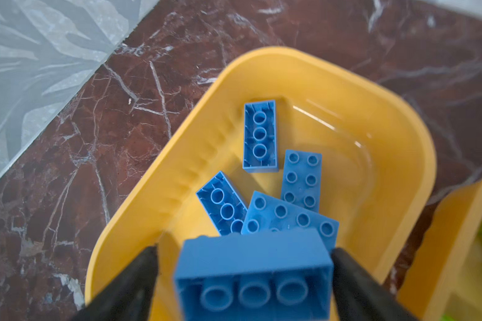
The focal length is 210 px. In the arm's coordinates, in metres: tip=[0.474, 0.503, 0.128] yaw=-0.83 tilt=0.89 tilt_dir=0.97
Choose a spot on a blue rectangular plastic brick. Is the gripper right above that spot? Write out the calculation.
Blue rectangular plastic brick: pixel (253, 274)
Where the gripper would land: (237, 256)
Offset right in the picture ≈ 0.012 m
Offset up in the picture ≈ -0.003 m
Picture right, in the arm's axes = (cos(yaw), sin(yaw)) = (cos(-0.83), sin(-0.83)) = (0.675, -0.738)
Picture up, in the arm's axes = (-sin(yaw), cos(yaw)) = (0.738, 0.675)
Move = offset right × picture right + offset up × picture up = 0.012 × (0.675, -0.738) + (-0.003) × (0.738, 0.675) = (0.006, -0.011) m
Target = tip + move = (0.474, 0.503) + (0.006, -0.011) = (0.480, 0.492) m
Distance to move = √(0.006² + (-0.011)²) = 0.013 m
Lined up (within 0.02 m)? 0.013 < 0.02, so yes
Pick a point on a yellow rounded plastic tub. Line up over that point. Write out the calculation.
Yellow rounded plastic tub: pixel (288, 56)
Where the gripper would land: (237, 256)
Offset right in the picture ≈ 0.034 m
Offset up in the picture ≈ 0.133 m
Picture right, in the arm's axes = (cos(yaw), sin(yaw)) = (cos(-0.83), sin(-0.83)) = (0.675, -0.738)
Picture up, in the arm's axes = (-sin(yaw), cos(yaw)) = (0.738, 0.675)
Move = offset right × picture right + offset up × picture up = 0.034 × (0.675, -0.738) + 0.133 × (0.738, 0.675) = (0.121, 0.065) m
Target = tip + move = (0.474, 0.503) + (0.121, 0.065) = (0.595, 0.568) m
Distance to move = √(0.121² + 0.065²) = 0.137 m
Lined up before moving (within 0.02 m)? 0.137 ≥ 0.02, so no
